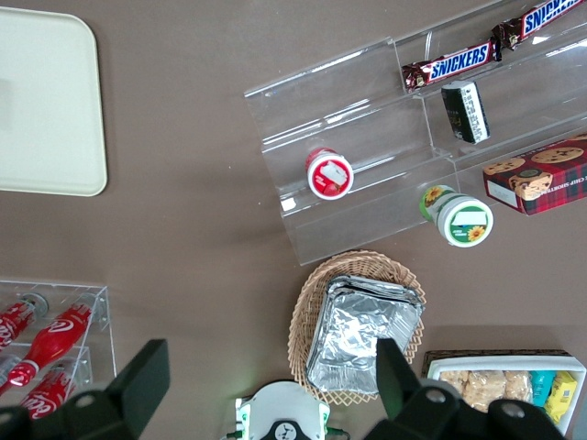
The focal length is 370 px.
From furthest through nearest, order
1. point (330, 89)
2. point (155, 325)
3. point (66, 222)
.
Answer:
point (155, 325) > point (66, 222) > point (330, 89)

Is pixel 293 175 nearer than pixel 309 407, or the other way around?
pixel 293 175

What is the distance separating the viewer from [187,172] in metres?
0.58

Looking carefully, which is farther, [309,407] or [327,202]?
[309,407]

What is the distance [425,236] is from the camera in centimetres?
63.0

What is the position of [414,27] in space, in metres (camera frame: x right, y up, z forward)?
(0.167, 0.276, 0.532)

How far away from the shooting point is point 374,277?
0.64 meters

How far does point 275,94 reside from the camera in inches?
21.47

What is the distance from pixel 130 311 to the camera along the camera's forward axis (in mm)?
654

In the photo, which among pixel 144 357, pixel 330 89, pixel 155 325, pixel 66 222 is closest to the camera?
pixel 144 357

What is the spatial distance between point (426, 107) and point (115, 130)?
1.567 feet

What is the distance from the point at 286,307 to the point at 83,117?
44.8 centimetres

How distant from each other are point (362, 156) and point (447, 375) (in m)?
0.45

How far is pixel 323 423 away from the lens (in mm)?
684

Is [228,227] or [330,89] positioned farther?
[228,227]

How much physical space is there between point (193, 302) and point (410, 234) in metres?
0.40

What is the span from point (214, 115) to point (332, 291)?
12.98 inches

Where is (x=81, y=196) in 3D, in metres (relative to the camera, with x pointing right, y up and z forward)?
(-0.348, 0.033, 0.585)

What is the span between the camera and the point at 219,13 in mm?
511

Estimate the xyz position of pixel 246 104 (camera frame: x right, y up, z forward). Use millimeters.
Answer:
(-80, 172, 553)

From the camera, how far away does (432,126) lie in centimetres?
57.5

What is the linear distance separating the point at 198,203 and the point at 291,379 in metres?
0.39

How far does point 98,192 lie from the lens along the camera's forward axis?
582 mm
